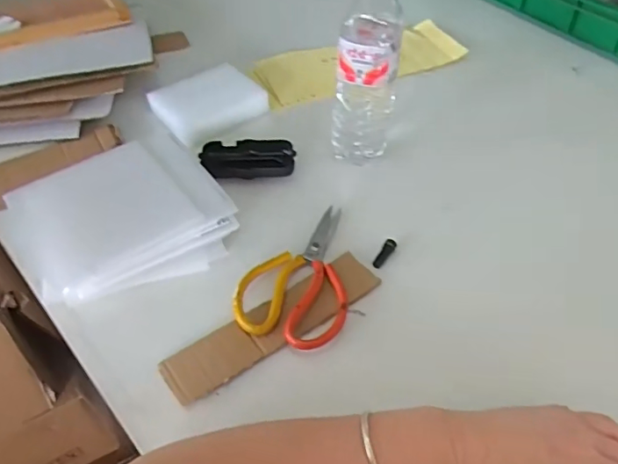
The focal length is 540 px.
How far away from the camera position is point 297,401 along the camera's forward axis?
1.507 feet

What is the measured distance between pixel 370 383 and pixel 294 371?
69mm

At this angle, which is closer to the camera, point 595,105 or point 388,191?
point 388,191

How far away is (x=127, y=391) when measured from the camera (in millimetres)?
451

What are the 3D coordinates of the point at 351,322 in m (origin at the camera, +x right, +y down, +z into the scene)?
(0.039, 0.084, 0.499)

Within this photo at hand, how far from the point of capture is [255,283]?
0.514m

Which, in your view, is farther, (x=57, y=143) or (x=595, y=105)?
(x=595, y=105)

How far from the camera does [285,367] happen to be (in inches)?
18.48

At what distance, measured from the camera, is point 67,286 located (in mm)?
486

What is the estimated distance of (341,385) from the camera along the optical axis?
0.474 m

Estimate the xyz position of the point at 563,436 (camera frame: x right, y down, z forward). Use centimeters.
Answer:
(16.3, 13.1, 35.1)

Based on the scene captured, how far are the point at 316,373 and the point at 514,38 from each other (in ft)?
2.081

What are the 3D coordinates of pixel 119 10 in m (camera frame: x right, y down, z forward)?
(-0.282, -0.329, 0.788)

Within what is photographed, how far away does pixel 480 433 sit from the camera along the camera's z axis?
14.30 inches

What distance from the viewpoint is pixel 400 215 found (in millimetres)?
597

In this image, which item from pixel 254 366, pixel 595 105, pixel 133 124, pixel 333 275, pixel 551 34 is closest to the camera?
pixel 254 366

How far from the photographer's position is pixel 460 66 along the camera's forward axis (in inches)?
30.98

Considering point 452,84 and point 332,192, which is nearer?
point 332,192

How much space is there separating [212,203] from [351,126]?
187mm

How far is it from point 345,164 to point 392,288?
0.186 meters

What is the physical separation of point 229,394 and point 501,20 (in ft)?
2.450

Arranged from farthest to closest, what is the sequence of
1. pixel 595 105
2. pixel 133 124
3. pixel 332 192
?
pixel 595 105 → pixel 133 124 → pixel 332 192

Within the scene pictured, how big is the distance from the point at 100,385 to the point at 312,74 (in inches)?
20.05
